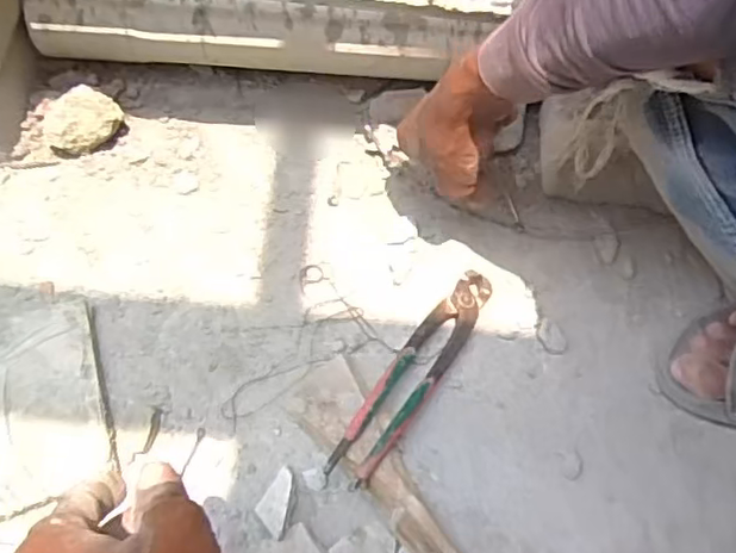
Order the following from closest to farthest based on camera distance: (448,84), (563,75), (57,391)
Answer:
(563,75) → (448,84) → (57,391)

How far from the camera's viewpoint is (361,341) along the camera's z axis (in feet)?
2.045

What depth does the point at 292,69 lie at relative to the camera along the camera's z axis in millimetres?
709

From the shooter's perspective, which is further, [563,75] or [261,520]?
[261,520]

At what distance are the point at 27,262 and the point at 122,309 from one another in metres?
0.097

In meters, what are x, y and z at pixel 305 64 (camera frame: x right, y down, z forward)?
(-0.060, -0.202, 0.701)

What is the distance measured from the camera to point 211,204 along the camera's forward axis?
67.7 cm

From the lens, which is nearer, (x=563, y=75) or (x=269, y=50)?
(x=563, y=75)

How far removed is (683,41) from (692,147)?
0.125 metres

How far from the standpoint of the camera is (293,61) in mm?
695

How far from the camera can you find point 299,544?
534 mm

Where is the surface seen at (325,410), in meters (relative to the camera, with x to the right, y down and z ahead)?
(-0.033, 0.105, 0.571)

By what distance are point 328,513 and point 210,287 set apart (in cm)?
21.9

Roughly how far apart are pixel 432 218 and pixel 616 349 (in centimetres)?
19.8

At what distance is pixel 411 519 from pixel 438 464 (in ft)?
0.191

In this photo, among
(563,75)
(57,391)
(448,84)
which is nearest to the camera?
(563,75)

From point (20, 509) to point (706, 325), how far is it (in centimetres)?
56.7

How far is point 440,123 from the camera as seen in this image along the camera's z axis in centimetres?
51.4

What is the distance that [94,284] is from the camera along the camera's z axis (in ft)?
2.117

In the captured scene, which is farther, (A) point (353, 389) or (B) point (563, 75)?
(A) point (353, 389)

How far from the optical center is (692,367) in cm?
59.8

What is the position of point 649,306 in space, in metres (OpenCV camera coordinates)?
(0.246, 0.027, 0.640)

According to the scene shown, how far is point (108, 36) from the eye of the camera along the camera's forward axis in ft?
2.224
